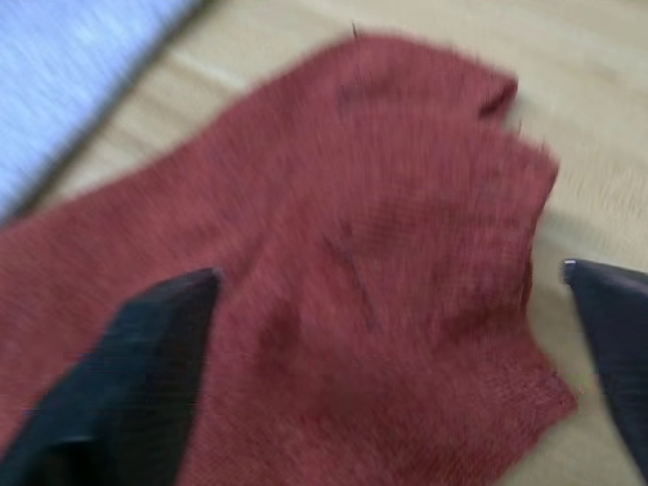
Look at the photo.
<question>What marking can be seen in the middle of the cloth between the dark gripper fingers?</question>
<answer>There is a thin, dark, crooked line running across the fabric.</answer>
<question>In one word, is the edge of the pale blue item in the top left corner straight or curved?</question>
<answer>Straight</answer>
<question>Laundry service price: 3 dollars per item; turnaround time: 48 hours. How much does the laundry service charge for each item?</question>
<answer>3 dollars per item</answer>
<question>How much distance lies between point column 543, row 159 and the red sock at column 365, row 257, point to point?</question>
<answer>Close to 5.6 cm.</answer>
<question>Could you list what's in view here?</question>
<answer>Red cloth item, light blue item, wooden surface, dark gripper fingers</answer>
